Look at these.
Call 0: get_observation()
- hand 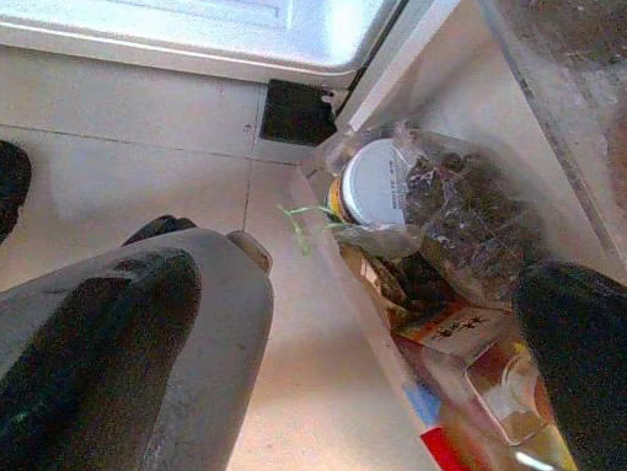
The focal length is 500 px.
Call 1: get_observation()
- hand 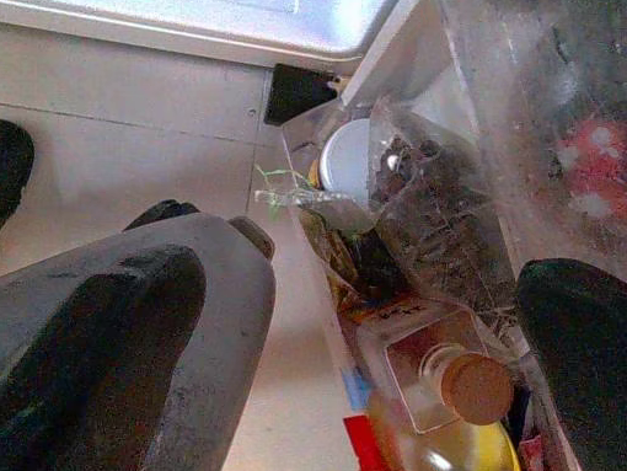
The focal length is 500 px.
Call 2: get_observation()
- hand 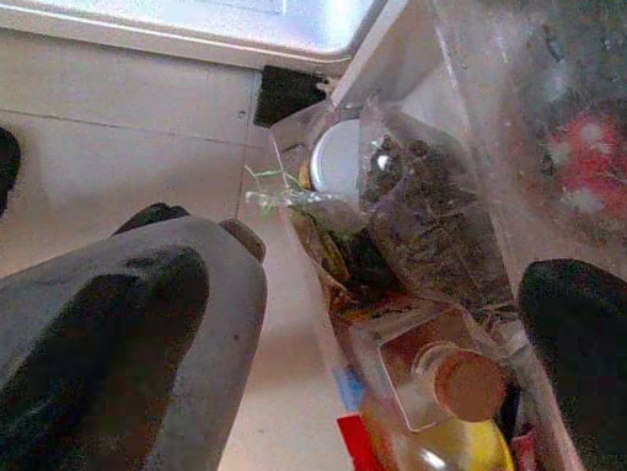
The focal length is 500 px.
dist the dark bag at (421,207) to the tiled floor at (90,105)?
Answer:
~16.9 inches
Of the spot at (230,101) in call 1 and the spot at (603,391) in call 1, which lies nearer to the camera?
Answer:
the spot at (603,391) in call 1
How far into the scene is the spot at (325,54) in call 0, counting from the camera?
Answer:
~20.8 inches
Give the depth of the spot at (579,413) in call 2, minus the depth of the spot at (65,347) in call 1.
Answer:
0.8 inches
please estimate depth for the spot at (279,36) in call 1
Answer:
~21.4 inches
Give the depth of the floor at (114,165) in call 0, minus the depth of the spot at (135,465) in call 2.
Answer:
19.6 inches
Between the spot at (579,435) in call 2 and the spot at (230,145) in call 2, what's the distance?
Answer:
~21.6 inches
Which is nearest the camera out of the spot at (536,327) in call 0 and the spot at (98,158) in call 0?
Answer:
the spot at (536,327) in call 0
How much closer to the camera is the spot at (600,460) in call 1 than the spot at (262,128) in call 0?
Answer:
20.0 inches
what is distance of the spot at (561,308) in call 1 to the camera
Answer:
~3.4 inches
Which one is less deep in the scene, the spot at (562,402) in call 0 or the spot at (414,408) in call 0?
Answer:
the spot at (562,402) in call 0
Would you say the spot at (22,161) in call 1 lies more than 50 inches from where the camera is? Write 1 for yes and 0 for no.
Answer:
0
